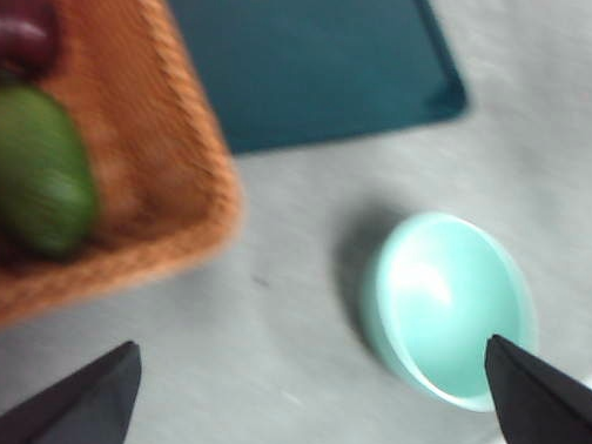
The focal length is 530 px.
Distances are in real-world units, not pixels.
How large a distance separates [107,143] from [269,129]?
11.1 cm

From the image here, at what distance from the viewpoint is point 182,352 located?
12.16 inches

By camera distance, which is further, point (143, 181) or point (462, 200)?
point (462, 200)

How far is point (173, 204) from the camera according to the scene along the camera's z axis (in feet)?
0.986

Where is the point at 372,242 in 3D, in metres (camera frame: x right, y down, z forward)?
(0.057, 0.015, 0.395)

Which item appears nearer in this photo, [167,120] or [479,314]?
[167,120]

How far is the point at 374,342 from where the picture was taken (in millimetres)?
350

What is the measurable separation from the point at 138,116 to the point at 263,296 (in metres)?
0.132

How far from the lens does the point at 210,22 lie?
1.258ft

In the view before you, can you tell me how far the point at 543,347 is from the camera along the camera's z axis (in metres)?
0.442

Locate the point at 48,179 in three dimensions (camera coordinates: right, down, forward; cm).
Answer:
(-11.0, -1.9, 24.4)

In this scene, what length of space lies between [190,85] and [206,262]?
10.7 cm

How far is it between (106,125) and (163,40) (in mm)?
65

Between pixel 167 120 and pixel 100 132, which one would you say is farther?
pixel 100 132

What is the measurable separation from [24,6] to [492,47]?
434mm

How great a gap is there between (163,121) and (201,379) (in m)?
0.148

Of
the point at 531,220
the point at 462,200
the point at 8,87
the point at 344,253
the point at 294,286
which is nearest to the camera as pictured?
the point at 8,87

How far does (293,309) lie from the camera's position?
1.143 feet

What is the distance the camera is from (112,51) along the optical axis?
0.312m

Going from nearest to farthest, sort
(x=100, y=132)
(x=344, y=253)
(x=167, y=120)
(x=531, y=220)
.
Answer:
(x=167, y=120)
(x=100, y=132)
(x=344, y=253)
(x=531, y=220)

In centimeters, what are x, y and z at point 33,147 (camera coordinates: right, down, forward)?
(-11.7, -3.3, 24.4)

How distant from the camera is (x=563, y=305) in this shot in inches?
18.42

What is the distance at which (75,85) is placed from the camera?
320 millimetres
